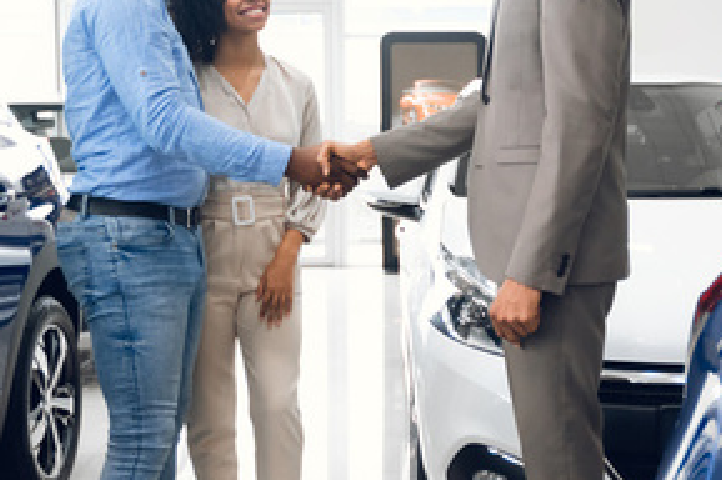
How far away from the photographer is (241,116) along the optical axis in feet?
8.39

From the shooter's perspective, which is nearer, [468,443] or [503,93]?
[503,93]

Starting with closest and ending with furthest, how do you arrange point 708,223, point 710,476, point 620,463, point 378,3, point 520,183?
point 710,476 < point 520,183 < point 620,463 < point 708,223 < point 378,3

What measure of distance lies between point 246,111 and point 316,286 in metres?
6.55

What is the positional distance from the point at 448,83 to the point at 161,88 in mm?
7265

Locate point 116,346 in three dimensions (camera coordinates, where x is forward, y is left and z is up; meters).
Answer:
(2.26, 0.46, -0.20)

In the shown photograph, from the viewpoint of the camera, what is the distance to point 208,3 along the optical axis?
2538 millimetres

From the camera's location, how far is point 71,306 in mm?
3720

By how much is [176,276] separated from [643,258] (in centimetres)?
111

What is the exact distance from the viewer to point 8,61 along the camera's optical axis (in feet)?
33.8

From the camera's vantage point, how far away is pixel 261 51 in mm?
2654

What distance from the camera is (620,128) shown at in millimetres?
2024

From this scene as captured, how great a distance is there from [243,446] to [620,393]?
222 cm

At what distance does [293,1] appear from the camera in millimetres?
10134

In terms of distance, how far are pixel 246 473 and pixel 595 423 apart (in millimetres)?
2197

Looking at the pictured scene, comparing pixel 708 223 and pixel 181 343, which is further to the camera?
pixel 708 223

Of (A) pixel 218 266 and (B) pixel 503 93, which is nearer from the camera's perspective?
(B) pixel 503 93

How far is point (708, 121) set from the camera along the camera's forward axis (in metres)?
3.48

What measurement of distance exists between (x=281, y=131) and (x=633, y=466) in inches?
41.1

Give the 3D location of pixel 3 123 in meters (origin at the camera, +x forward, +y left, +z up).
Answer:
(3.43, 1.02, 0.33)

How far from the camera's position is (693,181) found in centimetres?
327

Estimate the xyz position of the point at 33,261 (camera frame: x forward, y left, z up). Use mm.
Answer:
(3240, 881, -57)

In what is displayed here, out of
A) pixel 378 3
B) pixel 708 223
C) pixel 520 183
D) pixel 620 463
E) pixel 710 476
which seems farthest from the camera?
pixel 378 3
